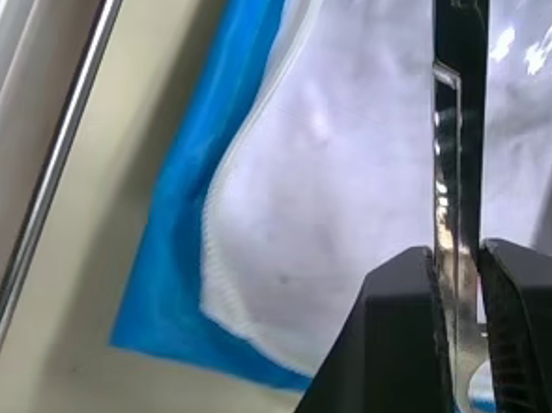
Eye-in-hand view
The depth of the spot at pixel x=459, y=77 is 101 mm.
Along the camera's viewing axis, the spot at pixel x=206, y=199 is 128 mm out.
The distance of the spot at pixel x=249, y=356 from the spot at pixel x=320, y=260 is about 22 mm.
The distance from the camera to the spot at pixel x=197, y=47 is 142 mm.
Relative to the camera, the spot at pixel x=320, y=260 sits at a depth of 135 mm.
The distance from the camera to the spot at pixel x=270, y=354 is 127 mm.
